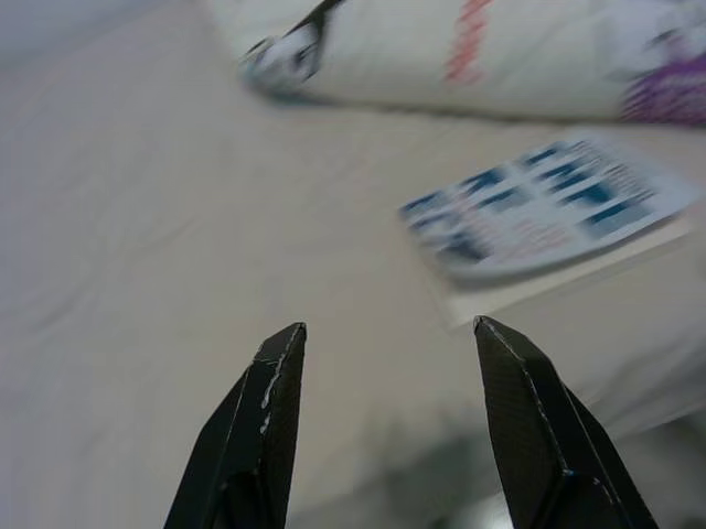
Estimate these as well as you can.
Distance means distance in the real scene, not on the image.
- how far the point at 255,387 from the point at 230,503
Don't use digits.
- Twenty-one millimetres
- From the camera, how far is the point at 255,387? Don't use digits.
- Eighty-two millimetres
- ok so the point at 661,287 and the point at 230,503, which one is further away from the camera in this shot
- The point at 661,287
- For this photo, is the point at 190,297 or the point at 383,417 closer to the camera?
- The point at 383,417
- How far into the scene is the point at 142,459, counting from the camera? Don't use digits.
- Three hundred sixty-four millimetres
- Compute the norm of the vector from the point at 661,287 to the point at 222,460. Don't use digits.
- Three hundred sixty millimetres
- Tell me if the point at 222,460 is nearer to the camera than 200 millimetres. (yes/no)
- Yes
